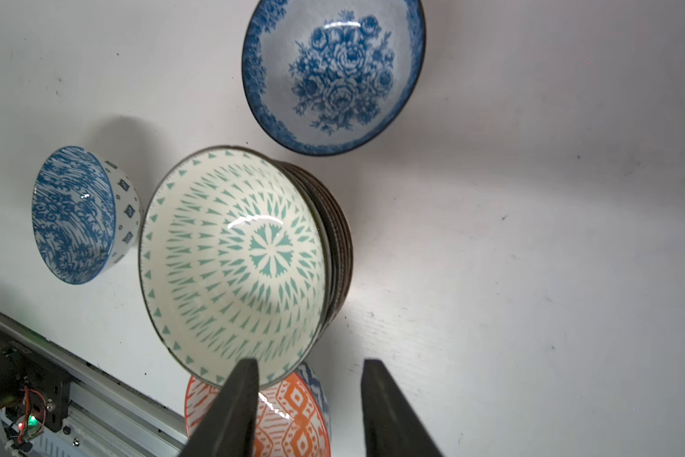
Which way must you shift to be aligned with the blue-and-white rose-patterned ceramic bowl at (335, 33): left or right? Answer in JSON.

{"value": "right"}

gripper pushed 8 centimeters where it points... still short of the blue-and-white rose-patterned ceramic bowl at (335, 33)? Answer in JSON.

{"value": true}

What is the vertical displacement of the blue-and-white rose-patterned ceramic bowl at (335, 33) from the gripper axis in the gripper's own frame, in centimetres? Answer in JSON. Count up as positive.

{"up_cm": 9.0}

